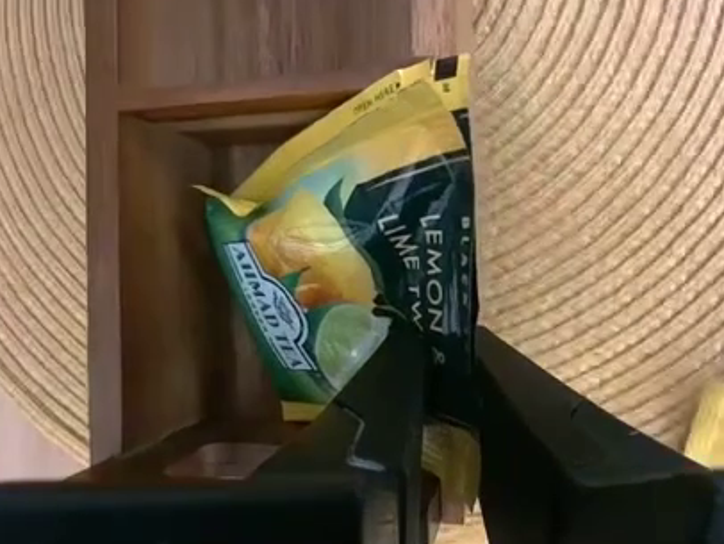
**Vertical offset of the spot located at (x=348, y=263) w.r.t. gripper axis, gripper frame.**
up: 1.8 cm

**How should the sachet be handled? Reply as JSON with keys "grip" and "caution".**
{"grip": "pinch gently across the flat sides", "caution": "avoid crushing or tearing the thin wrapper"}

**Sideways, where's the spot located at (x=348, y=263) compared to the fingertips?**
left: 2.0 cm

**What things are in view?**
Tea sachet, wooden compartment box, woven mats, black gripper, yellow item at the edge

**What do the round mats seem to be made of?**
They seem to be made of woven straw or a similar natural fibre.

